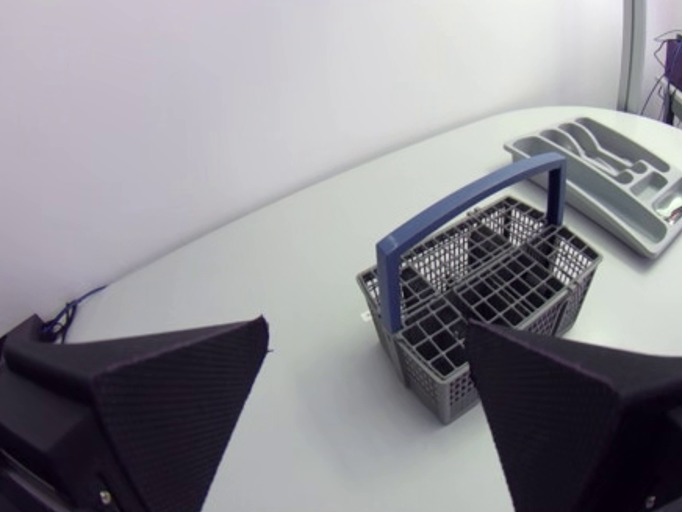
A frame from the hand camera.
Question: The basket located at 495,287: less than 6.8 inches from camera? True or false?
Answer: false

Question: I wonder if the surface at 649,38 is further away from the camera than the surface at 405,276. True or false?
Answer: true

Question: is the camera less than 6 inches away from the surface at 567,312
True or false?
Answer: false

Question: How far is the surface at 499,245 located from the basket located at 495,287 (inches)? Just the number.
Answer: 2.4

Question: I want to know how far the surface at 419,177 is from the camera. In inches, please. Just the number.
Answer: 26.8

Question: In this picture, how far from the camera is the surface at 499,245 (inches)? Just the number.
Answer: 13.7

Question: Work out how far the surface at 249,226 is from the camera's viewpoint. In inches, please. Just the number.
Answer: 27.3

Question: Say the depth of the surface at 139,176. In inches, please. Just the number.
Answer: 23.3

